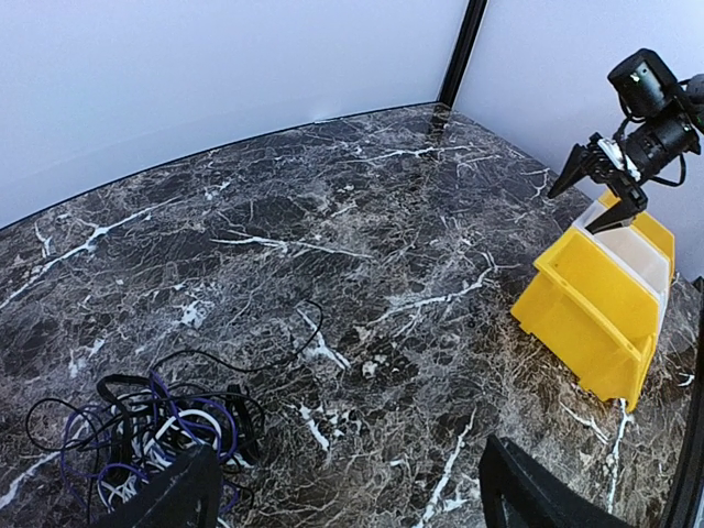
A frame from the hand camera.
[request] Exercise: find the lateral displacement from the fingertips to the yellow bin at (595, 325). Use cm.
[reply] 23.2 cm to the right
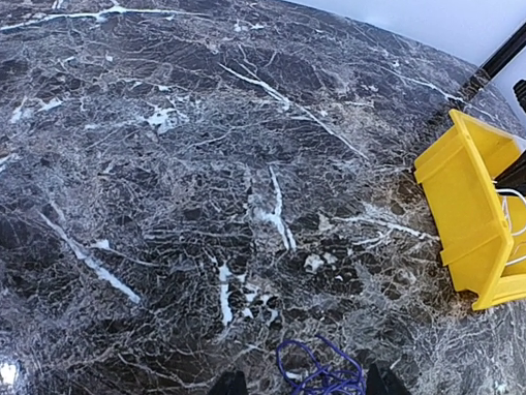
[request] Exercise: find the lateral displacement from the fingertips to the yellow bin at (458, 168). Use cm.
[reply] 14.3 cm to the right
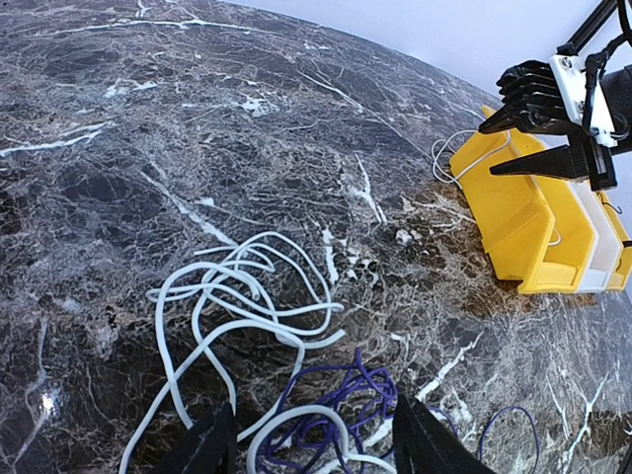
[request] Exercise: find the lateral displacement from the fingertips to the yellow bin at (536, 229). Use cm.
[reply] 18.2 cm to the right
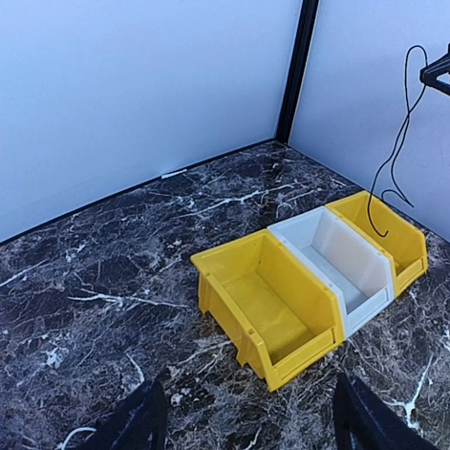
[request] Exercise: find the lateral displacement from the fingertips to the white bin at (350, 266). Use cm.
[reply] 16.2 cm to the right
